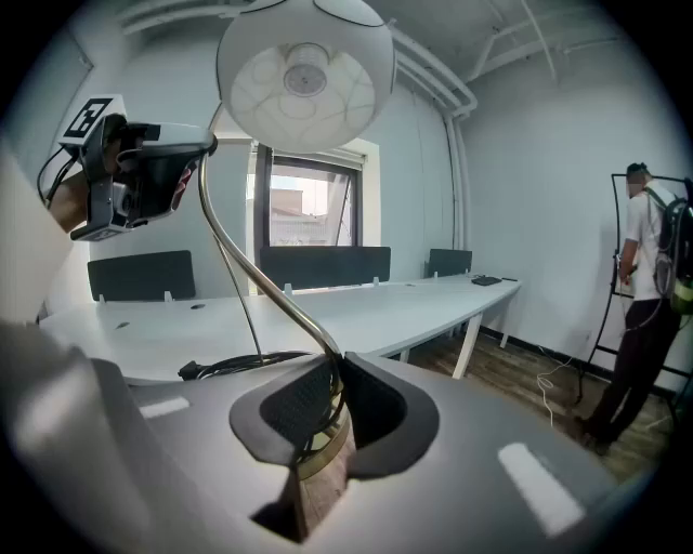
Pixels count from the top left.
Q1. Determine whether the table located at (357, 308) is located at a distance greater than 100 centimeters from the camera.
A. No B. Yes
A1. A.

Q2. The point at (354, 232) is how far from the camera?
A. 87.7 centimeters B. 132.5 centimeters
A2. B.

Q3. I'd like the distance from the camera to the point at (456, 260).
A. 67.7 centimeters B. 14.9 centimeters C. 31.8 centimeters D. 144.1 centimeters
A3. D.

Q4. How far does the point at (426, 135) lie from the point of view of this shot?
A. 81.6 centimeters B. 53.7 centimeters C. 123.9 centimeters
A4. C.

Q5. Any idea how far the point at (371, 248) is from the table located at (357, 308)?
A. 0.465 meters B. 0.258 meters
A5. A.

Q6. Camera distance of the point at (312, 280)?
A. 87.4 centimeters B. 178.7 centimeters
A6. A.

